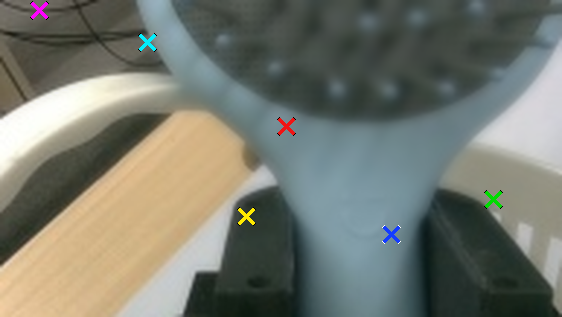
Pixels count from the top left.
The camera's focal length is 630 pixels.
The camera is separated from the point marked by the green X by 6.0 inches.
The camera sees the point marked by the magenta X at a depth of 80.1 inches.
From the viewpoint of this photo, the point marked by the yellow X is 3.8 inches away.
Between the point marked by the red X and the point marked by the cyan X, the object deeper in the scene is the point marked by the cyan X.
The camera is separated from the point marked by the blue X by 3.7 inches.
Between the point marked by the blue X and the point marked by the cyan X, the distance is 71.0 inches.
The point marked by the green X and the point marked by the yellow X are 3.1 inches apart.
